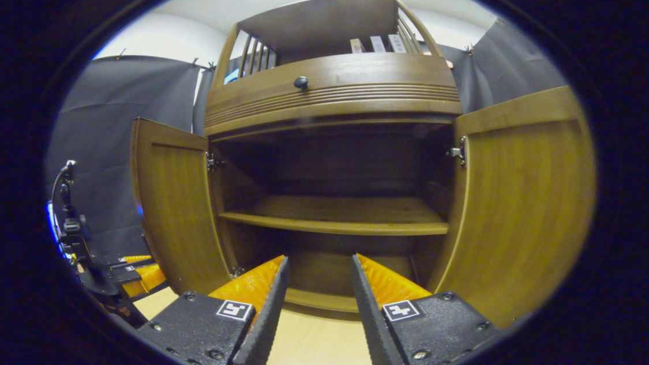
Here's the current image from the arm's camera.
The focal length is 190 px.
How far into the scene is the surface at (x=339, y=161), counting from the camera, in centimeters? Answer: about 66.6 centimeters
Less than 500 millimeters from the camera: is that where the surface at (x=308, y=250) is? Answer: no
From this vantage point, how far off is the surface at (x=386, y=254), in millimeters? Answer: about 704 millimeters
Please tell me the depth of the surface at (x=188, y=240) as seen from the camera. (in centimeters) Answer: about 32.5 centimeters
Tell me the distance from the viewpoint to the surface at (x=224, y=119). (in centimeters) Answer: about 38.1 centimeters
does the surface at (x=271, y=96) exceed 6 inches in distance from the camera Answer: yes
